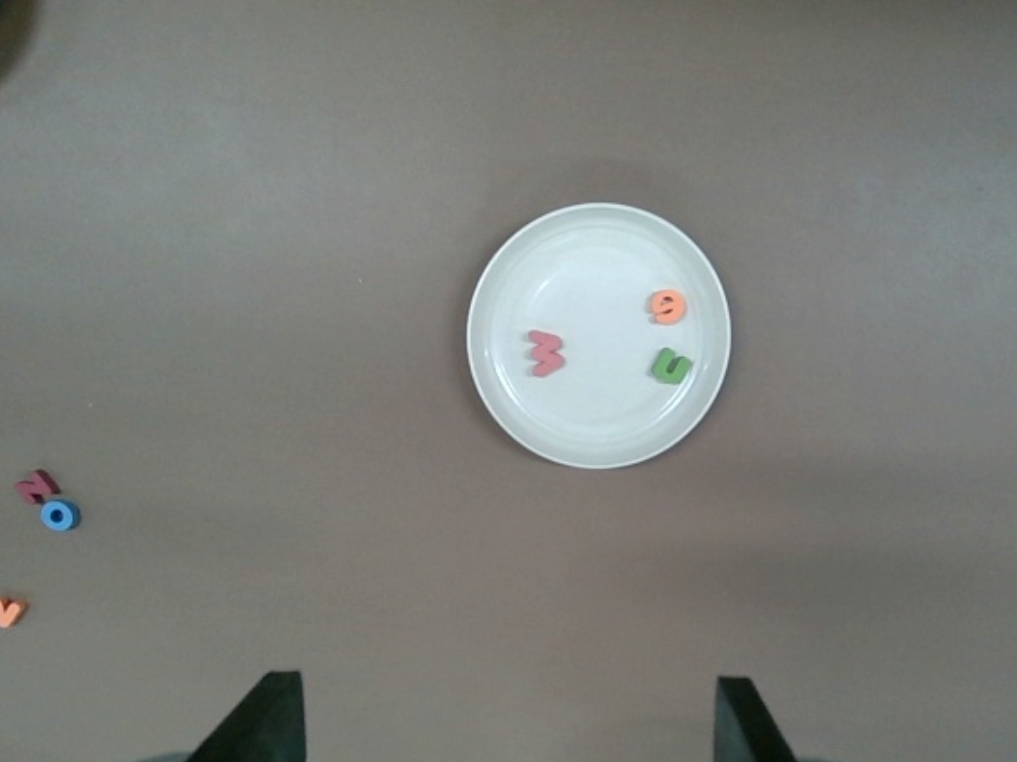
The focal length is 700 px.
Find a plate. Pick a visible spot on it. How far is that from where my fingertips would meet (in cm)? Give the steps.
Where the fingertips would meet: pixel (515, 692), depth ≈ 16.4 cm
Plate: pixel (579, 279), depth ≈ 53.6 cm
Ahead = object depth - fingertip depth = 53.6 - 16.4 = 37.2 cm
Right of the fingertips ≈ 2.5 cm
Down from the fingertips ≈ -18.0 cm
Straight-line distance = sqrt(ahead^2 + right^2 + down^2) = sqrt(37.2^2 + 2.5^2 + (-18.0)^2) = 41.4 cm
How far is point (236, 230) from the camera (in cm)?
53.1
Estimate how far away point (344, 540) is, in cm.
58.1
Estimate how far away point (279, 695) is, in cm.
13.7
